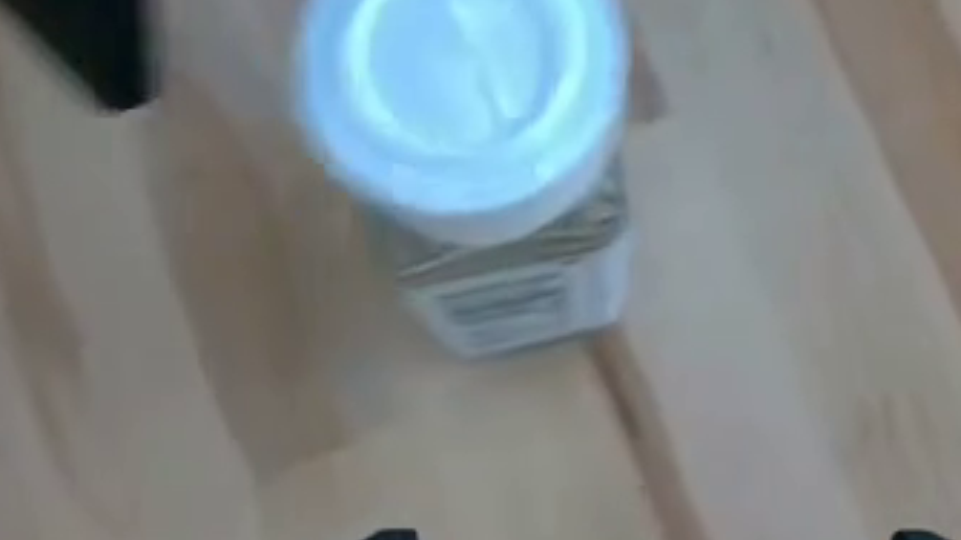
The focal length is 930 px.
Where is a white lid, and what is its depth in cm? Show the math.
Location: (460, 64)
Edges: (296, 77), (626, 77)
Size in the image = 626 − 296 = 330 px
Actual size ≈ 4.5 cm
Distance from the camera = focal length × actual size ÷ size in the image = 930 × 4.5 ÷ 330 = 12.7 cm
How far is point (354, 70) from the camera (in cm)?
12.4
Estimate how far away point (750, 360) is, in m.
0.226
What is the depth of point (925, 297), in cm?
22.6
